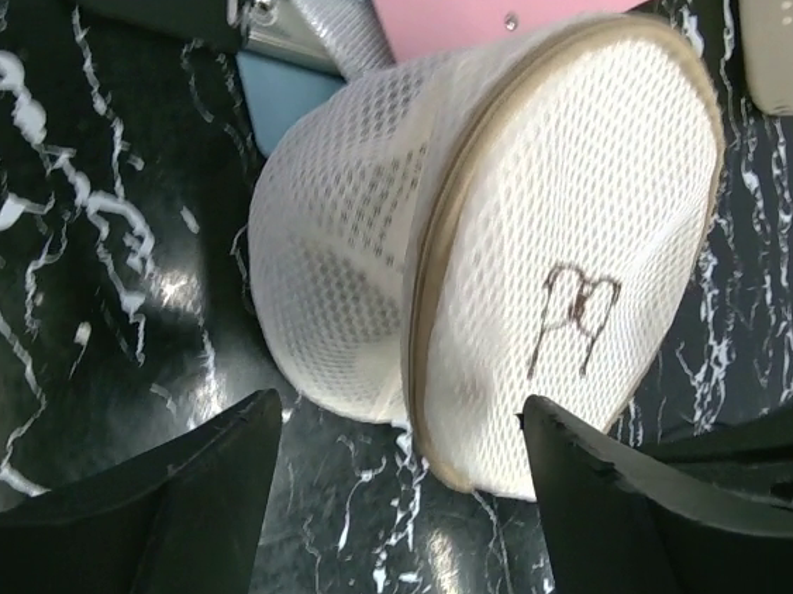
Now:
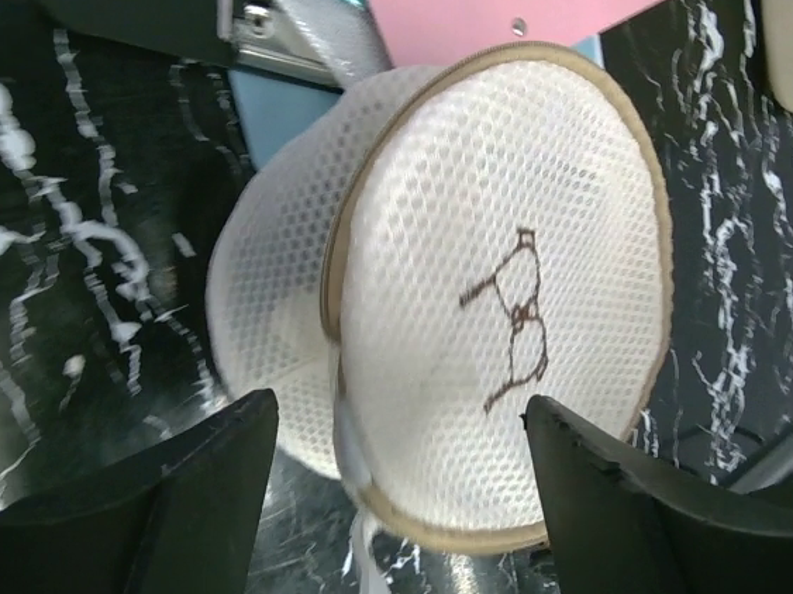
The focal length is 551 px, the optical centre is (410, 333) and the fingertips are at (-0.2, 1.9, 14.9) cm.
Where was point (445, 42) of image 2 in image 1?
[442, 33]
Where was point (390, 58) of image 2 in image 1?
[389, 46]
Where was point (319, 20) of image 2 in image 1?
[323, 9]
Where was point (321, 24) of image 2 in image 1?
[325, 13]
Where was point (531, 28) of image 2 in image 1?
[522, 22]
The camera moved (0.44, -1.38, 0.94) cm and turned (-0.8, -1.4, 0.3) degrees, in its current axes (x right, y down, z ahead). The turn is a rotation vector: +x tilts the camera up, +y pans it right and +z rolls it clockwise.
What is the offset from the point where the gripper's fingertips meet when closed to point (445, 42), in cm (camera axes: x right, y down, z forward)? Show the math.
Match in image 1: (442, 33)
Lens distortion: small
Without the rotation = (442, 33) rotated by (0.8, 1.4, -0.3) degrees = (454, 22)
Shift in y = 22 - 42 = -20 px
Pixels from centre = 22 - 333 = -311 px
Depth = (focal length × move down - pixels from centre × move ahead) / shift = (551 × (-1.38) - (-311) × 0.94) / (-20) = (-760.38 - (-292.34)) / (-20) = -468.04 / (-20) = 23.4 cm
Right of the camera = (x - centre x) × depth / focal length = (445 - 410) × 23.4 / 551 = 1.5 cm
Down from the camera = (y - centre y) × depth / focal length = (42 - 333) × 23.4 / 551 = -12.4 cm
Offset = (right, down, depth) - fingertips = (1.5, -12.4, 23.4) - (-0.2, 1.9, 14.9) = (1.7, -14.3, 8.5) cm
Between the fingers? no
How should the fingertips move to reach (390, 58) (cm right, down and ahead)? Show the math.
Match in image 1: (389, 46)
Lens distortion: small
Without the rotation = (389, 46) rotated by (0.8, 1.4, -0.3) degrees = (401, 36)
Shift in y = 36 - 58 = -22 px
Pixels from centre = 36 - 333 = -297 px
Depth = (focal length × move down - pixels from centre × move ahead) / shift = (551 × (-1.38) - (-297) × 0.94) / (-22) = (-760.38 - (-279.18)) / (-22) = -481.2 / (-22) = 21.9 cm
Right of the camera = (x - centre x) × depth / focal length = (390 - 410) × 21.9 / 551 = -0.8 cm
Down from the camera = (y - centre y) × depth / focal length = (58 - 333) × 21.9 / 551 = -10.9 cm
Offset = (right, down, depth) - fingertips = (-0.8, -10.9, 21.9) - (-0.2, 1.9, 14.9) = (-0.6, -12.8, 7.0) cm
Between the fingers? no
